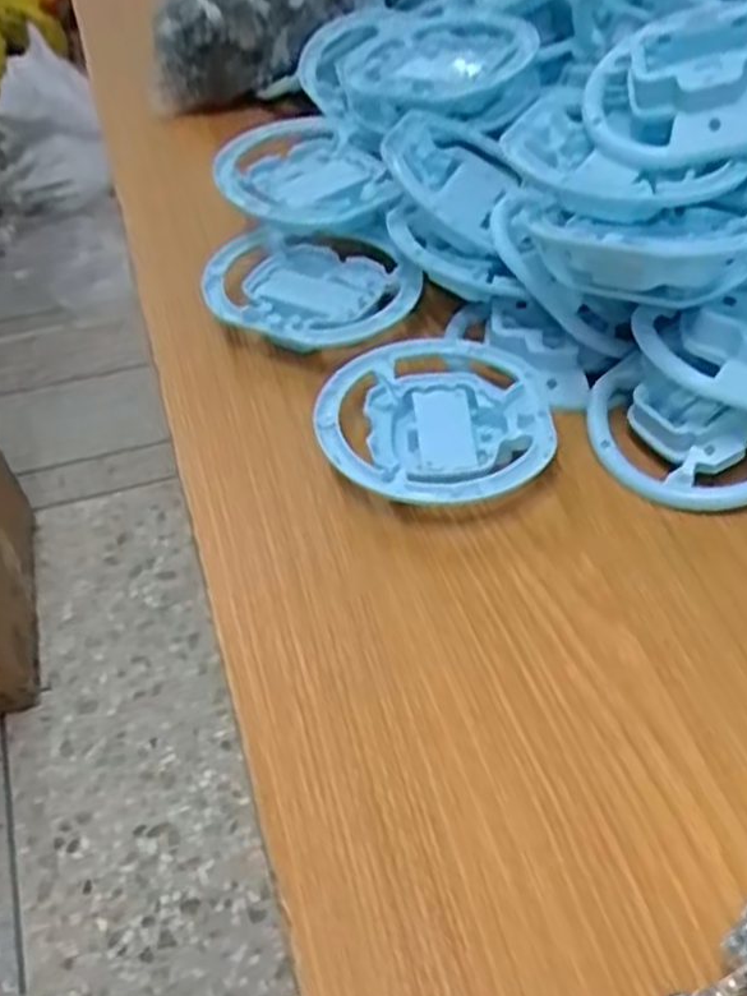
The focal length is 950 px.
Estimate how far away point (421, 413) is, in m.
0.416
